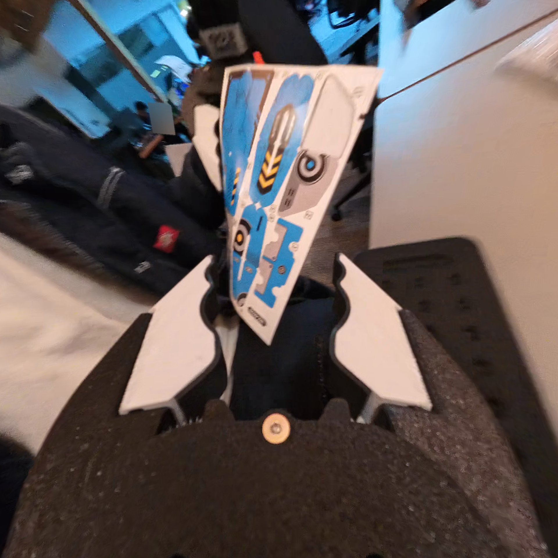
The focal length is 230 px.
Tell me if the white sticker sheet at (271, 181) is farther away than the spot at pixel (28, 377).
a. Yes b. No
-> b.
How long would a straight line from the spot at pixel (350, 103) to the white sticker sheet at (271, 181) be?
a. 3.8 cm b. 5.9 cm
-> b.
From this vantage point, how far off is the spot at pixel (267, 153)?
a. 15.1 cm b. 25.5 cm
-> a.
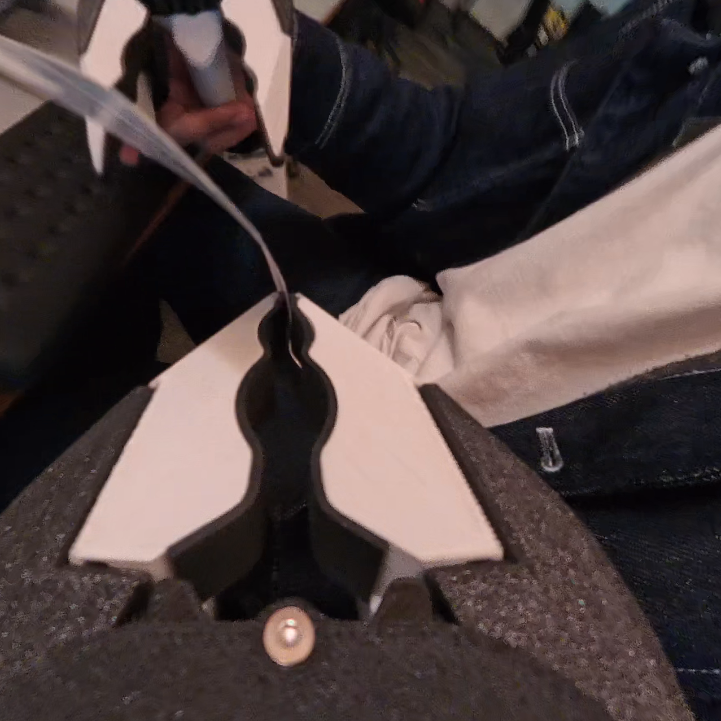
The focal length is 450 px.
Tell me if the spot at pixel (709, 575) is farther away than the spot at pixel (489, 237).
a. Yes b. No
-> b.
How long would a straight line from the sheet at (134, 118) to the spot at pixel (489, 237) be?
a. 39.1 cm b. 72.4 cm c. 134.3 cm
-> a.
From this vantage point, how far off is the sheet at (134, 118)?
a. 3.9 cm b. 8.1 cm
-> b.
